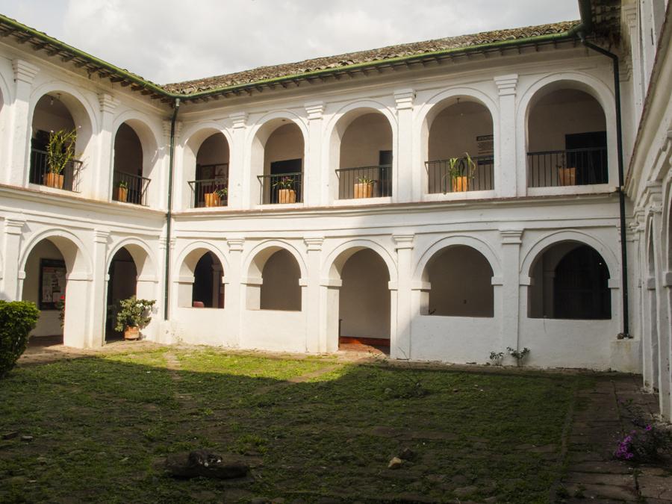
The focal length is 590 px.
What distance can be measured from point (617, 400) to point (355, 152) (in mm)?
9816

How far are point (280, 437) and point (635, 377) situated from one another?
22.3 feet

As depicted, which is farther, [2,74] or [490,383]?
[2,74]

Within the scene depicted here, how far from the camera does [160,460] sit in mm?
5250

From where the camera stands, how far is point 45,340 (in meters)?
14.8

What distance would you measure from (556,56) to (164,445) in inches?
395

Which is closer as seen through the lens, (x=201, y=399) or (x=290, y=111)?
(x=201, y=399)

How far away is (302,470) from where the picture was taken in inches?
199

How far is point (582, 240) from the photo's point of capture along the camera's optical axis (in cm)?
1118

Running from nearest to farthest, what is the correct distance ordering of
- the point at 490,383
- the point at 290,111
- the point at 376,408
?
the point at 376,408 < the point at 490,383 < the point at 290,111

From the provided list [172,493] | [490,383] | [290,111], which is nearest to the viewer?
[172,493]

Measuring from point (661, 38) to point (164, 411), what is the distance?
6529 mm

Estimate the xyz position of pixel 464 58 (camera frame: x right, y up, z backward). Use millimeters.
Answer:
(2601, 3906, -12016)

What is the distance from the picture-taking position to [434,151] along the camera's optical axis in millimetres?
15242

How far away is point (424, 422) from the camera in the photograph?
22.6 ft

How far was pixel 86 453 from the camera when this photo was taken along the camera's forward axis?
5441 millimetres

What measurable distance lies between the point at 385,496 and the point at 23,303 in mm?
7297

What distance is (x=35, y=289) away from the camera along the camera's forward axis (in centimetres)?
1541

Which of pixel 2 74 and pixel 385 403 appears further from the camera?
pixel 2 74

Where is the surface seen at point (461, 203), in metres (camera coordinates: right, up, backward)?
(2.54, 0.98, -12.00)

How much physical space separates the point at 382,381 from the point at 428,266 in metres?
3.64

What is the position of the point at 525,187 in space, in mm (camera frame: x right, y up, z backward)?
(3716, 1275, -11680)

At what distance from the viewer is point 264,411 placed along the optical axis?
750 cm
